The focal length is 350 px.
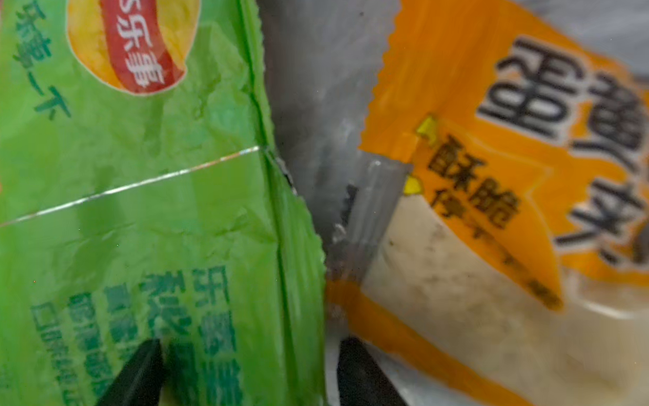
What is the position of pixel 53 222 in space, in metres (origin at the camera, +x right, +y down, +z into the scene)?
(-0.077, 0.006, 0.089)

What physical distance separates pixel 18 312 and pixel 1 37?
0.080m

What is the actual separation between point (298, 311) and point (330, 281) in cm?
2.2

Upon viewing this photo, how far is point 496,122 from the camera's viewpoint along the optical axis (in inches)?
2.37

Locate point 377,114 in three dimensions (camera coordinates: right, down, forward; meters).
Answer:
(0.009, -0.016, 0.070)

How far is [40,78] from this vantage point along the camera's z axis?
0.261 ft

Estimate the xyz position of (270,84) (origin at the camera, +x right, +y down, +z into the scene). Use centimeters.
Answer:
(-1.5, -3.0, 9.2)

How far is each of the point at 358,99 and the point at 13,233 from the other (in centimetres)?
10.9

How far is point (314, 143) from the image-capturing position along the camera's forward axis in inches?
3.71

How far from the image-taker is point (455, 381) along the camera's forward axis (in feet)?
0.295

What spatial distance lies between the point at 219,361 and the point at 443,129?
0.066 metres

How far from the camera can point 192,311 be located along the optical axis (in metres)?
0.083

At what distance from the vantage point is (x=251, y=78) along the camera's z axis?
73mm

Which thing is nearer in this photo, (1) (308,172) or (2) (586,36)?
(2) (586,36)

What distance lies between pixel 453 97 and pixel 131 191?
75 mm

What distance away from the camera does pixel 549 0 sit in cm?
7.4

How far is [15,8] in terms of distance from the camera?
7.9cm

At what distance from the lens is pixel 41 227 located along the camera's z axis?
0.090m

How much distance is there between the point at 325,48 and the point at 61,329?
105 mm

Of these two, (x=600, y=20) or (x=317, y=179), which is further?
(x=317, y=179)

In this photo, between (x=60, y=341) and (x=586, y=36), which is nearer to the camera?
(x=586, y=36)
